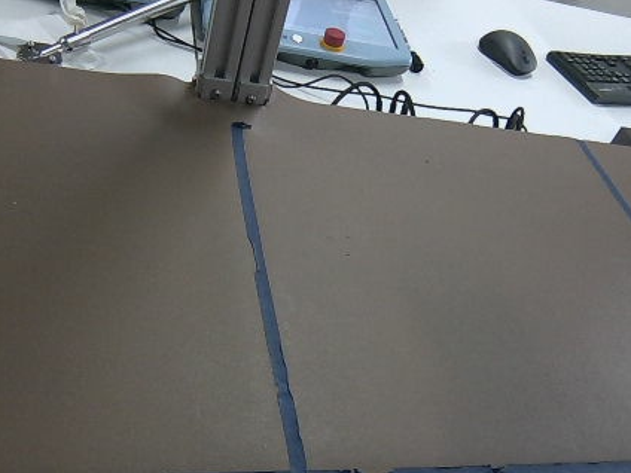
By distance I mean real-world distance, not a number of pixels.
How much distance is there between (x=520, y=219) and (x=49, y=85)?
43.0 centimetres

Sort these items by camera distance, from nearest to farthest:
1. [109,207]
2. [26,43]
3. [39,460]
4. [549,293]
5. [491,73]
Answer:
[39,460] < [109,207] < [549,293] < [26,43] < [491,73]

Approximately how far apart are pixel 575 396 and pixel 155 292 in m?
0.30

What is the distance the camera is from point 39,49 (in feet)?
2.56

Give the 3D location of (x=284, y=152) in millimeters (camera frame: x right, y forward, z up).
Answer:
(-27, 611, 74)

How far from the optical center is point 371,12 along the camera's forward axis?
1.07 m

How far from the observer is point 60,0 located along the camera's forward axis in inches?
35.06

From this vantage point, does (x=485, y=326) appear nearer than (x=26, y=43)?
Yes

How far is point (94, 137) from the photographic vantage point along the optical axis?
21.87 inches

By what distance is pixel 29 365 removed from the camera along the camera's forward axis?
38.9 centimetres

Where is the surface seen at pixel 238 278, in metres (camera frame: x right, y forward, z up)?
(-0.054, 0.485, -0.030)

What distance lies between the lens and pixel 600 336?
54.6 cm

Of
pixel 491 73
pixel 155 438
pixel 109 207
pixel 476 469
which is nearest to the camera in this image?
pixel 155 438

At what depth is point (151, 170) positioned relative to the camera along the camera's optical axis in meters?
0.55

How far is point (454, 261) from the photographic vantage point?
0.56 m

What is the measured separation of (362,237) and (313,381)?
0.507ft

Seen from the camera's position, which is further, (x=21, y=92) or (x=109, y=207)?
(x=21, y=92)

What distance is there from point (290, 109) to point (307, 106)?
0.81 inches

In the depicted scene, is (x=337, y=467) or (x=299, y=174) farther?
(x=299, y=174)

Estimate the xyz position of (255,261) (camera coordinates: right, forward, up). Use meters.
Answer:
(-0.044, 0.502, -0.018)

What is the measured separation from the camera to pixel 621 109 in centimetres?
113.7

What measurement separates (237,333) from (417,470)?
0.14 m

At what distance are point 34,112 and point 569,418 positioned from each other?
46.7 centimetres
